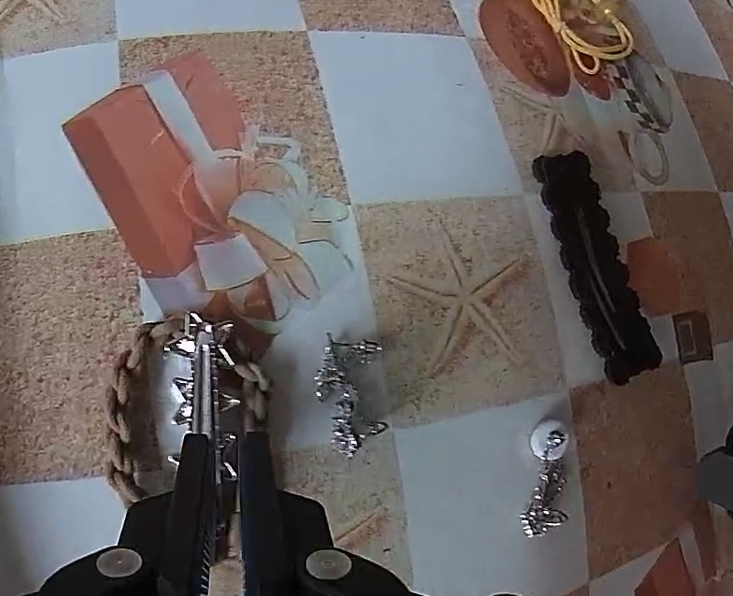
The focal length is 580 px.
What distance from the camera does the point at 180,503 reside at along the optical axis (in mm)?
89

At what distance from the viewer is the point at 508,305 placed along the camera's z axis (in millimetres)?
181

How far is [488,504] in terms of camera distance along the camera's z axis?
6.45 inches

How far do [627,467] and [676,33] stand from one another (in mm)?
233

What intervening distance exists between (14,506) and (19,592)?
0.079ft

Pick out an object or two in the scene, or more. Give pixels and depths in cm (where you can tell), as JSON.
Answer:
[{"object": "black scalloped rectangular snap clip", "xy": [593, 266], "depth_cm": 19.0}, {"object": "white-bead-and-silver-chain earring", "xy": [544, 476]}, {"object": "silver chain earring", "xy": [345, 398]}, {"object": "checkered tablecloth", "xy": [373, 112], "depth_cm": 18.3}, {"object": "beige braided rope bracelet", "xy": [130, 411]}]

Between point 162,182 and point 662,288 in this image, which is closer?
point 162,182

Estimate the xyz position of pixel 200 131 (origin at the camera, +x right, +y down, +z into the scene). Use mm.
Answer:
(-48, -50, 162)

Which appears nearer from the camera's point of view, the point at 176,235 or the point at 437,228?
the point at 176,235

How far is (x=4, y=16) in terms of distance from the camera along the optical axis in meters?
0.15

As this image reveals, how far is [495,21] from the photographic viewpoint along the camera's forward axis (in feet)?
0.71

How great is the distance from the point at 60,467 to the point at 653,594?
0.21 m

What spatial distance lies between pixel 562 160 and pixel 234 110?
0.11 meters

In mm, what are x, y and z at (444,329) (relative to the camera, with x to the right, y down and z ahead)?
(23, 9, 172)

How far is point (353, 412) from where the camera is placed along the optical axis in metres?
0.16

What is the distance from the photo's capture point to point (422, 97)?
0.19 m

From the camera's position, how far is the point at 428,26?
20.2 cm

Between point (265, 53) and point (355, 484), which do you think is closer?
point (355, 484)
